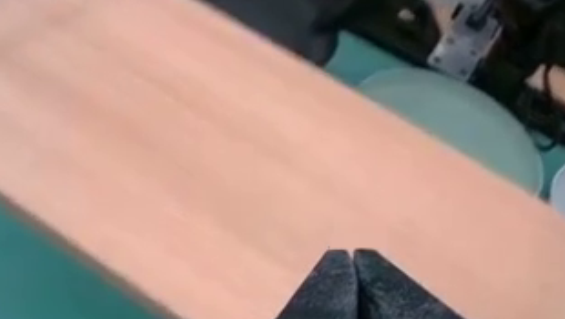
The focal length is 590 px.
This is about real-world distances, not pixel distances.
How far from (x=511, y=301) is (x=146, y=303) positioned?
17.7cm

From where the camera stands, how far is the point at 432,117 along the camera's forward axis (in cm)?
59.8

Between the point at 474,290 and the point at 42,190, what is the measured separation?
0.691ft

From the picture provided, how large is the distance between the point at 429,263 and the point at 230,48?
0.183 metres

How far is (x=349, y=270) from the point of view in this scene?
9.2cm

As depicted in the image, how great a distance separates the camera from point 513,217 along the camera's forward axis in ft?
1.089

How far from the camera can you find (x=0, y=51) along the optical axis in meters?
0.325

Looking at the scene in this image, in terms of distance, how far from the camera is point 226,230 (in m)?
0.278

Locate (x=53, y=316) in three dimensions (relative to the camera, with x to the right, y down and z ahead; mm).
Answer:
(-148, 102, 384)

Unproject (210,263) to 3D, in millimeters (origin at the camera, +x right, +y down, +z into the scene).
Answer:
(-32, 47, 264)

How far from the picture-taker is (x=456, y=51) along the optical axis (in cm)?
67.7

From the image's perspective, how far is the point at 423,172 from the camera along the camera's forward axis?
1.119ft

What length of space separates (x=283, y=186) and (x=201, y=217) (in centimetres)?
4.9

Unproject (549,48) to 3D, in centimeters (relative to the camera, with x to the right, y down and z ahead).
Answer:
(28.1, -11.7, 61.0)

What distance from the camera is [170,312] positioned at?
9.65 inches

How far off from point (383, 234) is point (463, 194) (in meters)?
0.066

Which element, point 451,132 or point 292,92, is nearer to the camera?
point 292,92

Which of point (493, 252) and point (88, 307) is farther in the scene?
point (88, 307)

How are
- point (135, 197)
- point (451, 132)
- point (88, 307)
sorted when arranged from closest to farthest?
point (135, 197) → point (88, 307) → point (451, 132)

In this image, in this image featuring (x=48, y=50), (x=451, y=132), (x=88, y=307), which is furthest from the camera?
(x=451, y=132)

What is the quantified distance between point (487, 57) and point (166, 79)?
451mm

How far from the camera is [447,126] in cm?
59.2

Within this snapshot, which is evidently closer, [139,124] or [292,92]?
[139,124]
